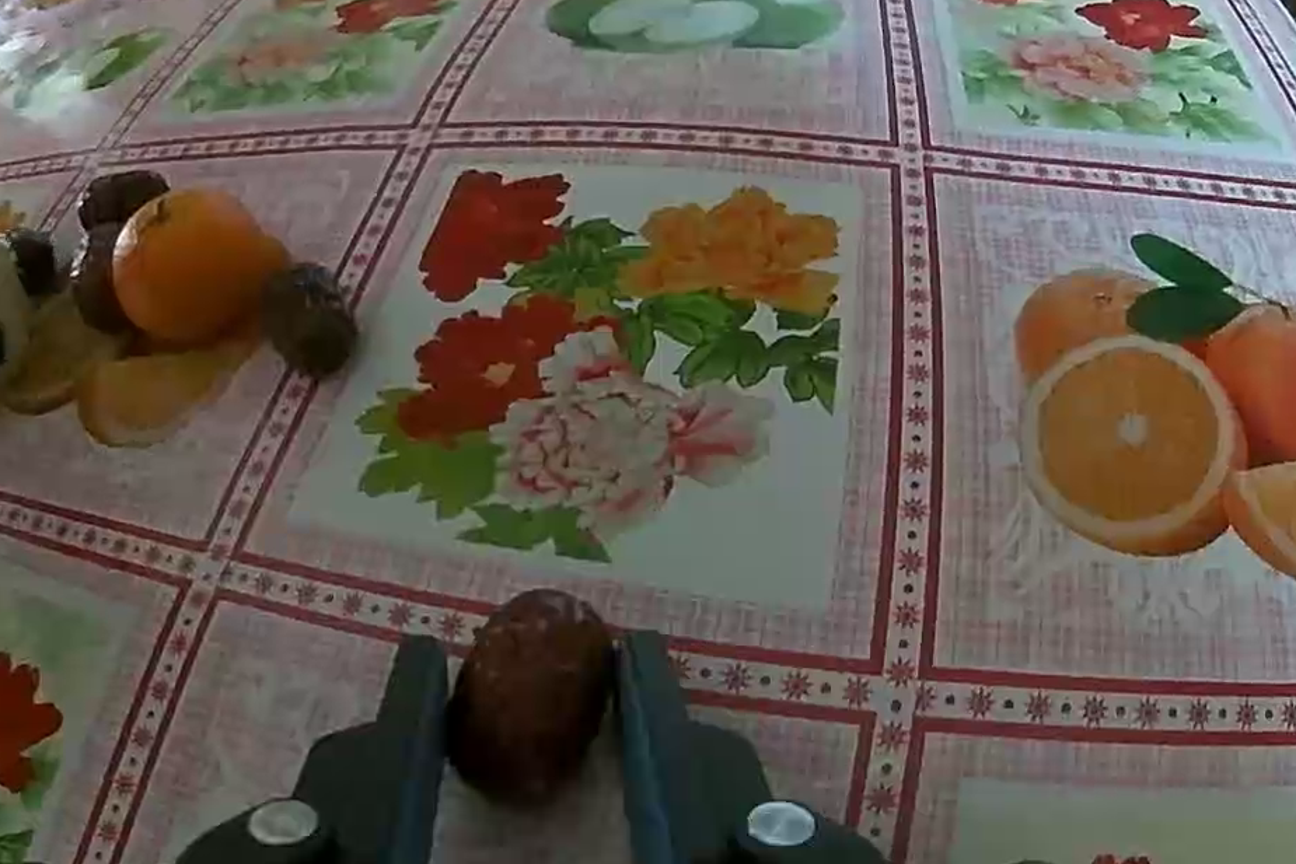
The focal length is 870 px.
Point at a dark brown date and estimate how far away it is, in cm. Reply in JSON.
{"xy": [530, 713], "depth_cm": 10.8}
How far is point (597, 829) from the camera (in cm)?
11.4
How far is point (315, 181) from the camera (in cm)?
20.9
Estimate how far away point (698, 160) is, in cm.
18.4
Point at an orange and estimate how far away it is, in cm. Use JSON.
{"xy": [189, 262], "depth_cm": 16.8}
